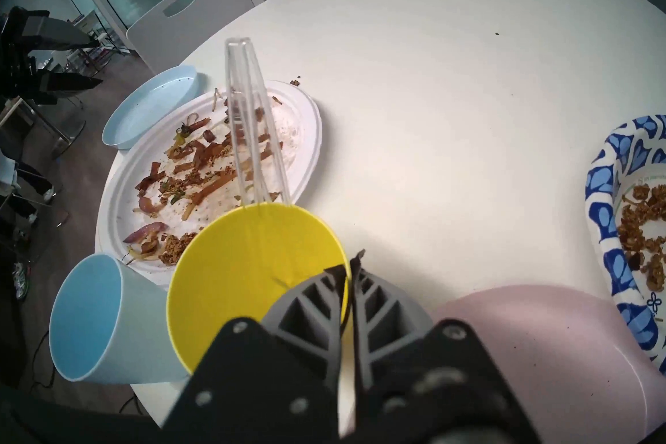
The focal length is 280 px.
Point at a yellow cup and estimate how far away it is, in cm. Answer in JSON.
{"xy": [259, 250], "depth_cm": 15.9}
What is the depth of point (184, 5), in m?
0.848
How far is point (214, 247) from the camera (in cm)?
14.6
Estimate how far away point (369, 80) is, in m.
0.308
